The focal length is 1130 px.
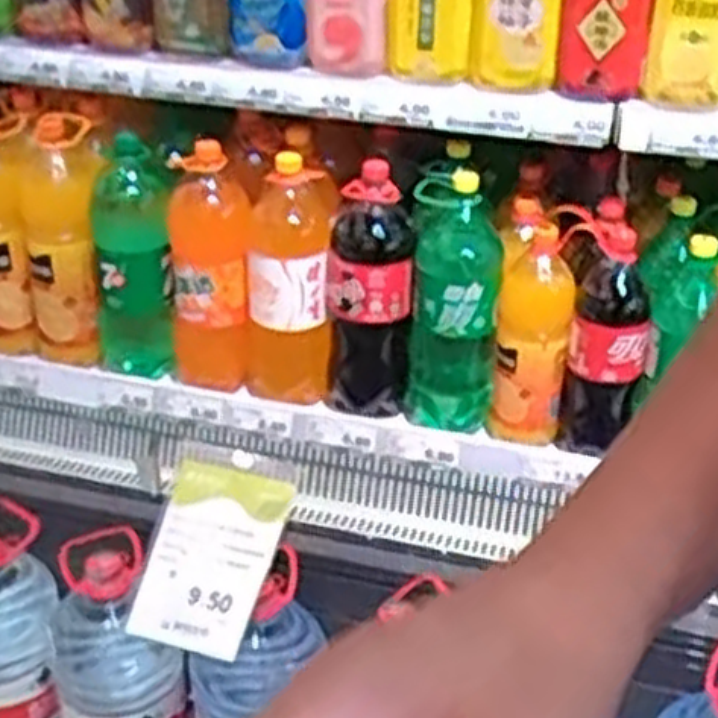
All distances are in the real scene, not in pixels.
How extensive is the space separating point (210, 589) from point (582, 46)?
679 mm

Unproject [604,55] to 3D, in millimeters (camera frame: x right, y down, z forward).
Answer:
(252, -311, 1141)

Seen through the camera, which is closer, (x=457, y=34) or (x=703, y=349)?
(x=703, y=349)

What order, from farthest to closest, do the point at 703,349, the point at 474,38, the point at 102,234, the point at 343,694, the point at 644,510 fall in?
1. the point at 102,234
2. the point at 474,38
3. the point at 703,349
4. the point at 644,510
5. the point at 343,694

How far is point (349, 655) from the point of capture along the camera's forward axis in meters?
0.297

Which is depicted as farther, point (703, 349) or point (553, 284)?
point (553, 284)

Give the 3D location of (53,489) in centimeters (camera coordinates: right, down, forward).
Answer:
(-36.3, 15.5, 135.2)

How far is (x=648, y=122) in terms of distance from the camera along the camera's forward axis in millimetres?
1164

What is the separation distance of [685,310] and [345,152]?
0.451 metres

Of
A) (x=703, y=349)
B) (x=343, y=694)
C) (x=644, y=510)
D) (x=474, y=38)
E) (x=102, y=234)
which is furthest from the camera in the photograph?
(x=102, y=234)

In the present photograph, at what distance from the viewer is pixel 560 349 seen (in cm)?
126.1

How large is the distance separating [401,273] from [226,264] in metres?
0.201

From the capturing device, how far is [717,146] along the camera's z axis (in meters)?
1.151

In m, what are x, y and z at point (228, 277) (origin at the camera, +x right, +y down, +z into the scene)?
(-0.151, -0.095, 1.301)

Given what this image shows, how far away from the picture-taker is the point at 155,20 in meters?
1.230

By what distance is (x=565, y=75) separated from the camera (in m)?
1.167

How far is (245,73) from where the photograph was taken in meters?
1.234

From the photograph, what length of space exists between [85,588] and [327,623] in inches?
10.89

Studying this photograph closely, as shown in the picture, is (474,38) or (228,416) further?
(228,416)

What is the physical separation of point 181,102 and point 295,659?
66.0 centimetres

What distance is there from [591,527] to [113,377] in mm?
1156

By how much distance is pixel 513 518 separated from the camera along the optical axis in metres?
1.278

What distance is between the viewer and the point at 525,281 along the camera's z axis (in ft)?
4.072
